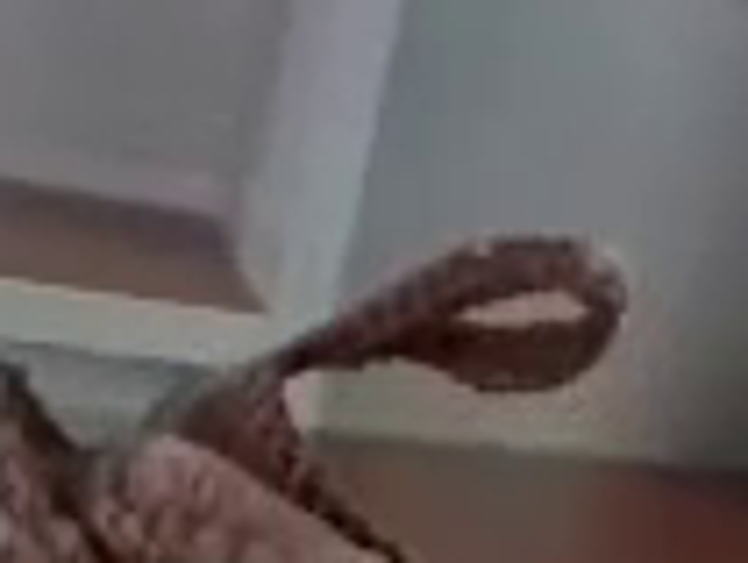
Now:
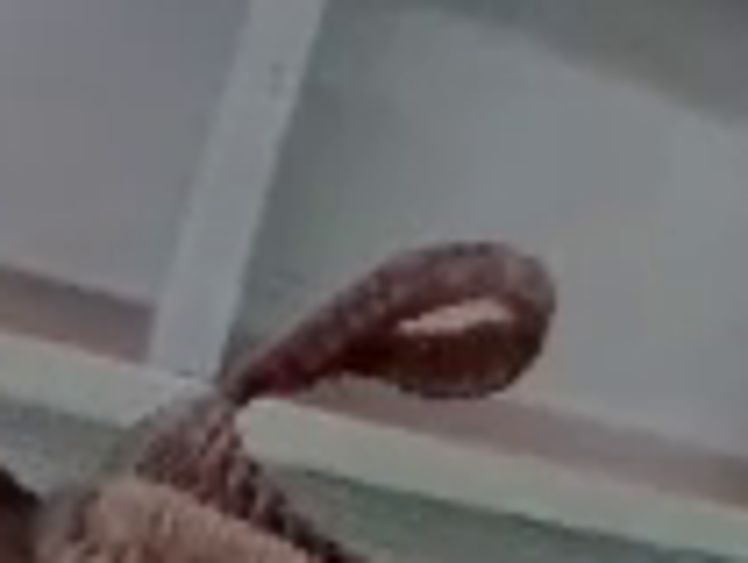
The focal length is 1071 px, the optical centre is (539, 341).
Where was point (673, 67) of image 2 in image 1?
out of view
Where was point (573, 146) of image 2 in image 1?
out of view
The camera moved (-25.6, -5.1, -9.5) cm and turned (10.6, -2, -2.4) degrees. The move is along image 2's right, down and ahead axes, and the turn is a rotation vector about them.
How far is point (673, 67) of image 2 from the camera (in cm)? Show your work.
In image 1: out of view, so can't triangulate
Depth ≈ 37.0 cm
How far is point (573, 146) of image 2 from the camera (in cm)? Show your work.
In image 1: out of view, so can't triangulate
Depth ≈ 36.0 cm
